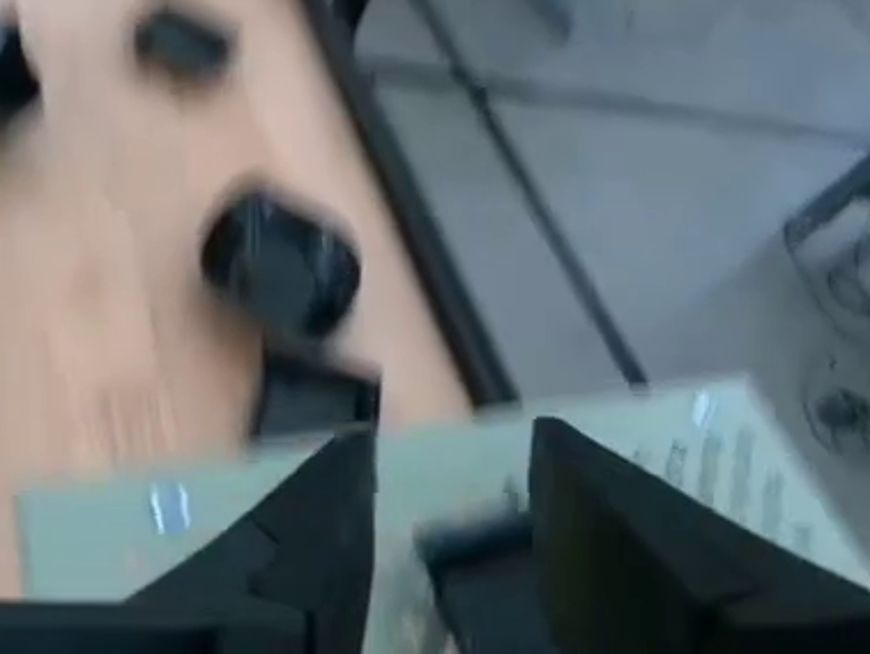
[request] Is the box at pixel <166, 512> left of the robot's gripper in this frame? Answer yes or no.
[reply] Yes.
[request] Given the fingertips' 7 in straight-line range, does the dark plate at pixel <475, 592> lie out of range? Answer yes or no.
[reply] No.
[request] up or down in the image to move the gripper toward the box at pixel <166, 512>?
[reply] Down.
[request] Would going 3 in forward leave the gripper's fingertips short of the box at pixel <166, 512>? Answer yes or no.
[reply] No.
